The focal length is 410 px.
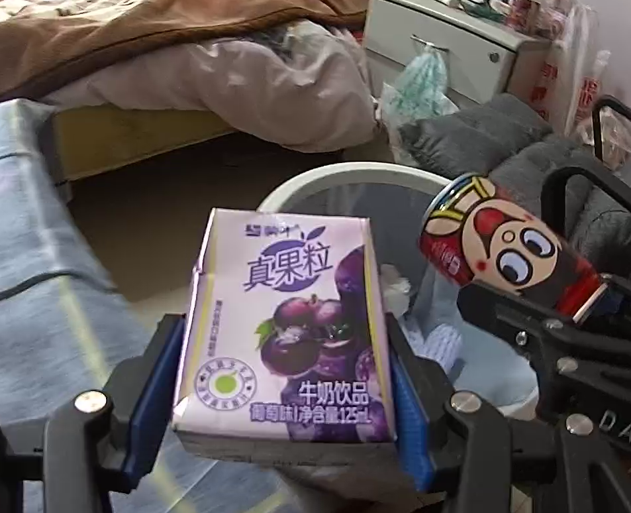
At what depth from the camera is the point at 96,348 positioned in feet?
0.598

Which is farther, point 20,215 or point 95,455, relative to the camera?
point 20,215

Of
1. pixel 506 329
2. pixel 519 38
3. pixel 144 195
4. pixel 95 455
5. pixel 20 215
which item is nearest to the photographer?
pixel 95 455

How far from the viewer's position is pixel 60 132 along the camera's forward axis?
1.967 feet

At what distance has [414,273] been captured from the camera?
1.308ft

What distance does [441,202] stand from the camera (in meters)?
0.181

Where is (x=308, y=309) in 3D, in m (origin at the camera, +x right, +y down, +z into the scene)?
(-0.002, 0.014, 0.106)

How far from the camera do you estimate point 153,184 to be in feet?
3.354

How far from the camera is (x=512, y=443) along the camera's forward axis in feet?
0.228

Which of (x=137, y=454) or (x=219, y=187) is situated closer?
(x=137, y=454)

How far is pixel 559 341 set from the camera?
11.6cm

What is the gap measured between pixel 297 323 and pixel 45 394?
14.6 centimetres

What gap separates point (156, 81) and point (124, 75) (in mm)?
64

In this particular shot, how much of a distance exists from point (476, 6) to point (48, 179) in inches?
36.02

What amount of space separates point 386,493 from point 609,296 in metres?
0.183

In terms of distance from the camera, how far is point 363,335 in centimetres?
10.2

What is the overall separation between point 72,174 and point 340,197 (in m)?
0.592

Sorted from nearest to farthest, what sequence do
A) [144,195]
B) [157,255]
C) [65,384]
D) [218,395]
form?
[218,395]
[65,384]
[157,255]
[144,195]

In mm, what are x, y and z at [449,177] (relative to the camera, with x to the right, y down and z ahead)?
(180, -102, 517)

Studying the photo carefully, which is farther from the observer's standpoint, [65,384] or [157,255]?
[157,255]

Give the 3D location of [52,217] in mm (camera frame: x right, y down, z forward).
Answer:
(-189, -25, 250)

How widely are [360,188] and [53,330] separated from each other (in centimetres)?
26.2

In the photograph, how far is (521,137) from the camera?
0.592 m
